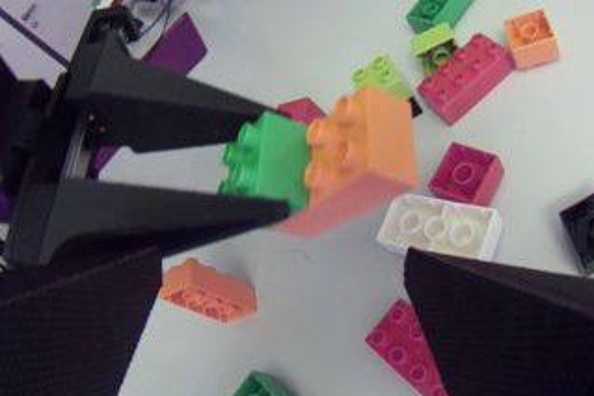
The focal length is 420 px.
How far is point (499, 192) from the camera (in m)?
0.220
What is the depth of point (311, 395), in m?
0.222
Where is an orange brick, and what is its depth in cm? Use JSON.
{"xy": [362, 171], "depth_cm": 11.6}
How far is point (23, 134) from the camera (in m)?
0.131
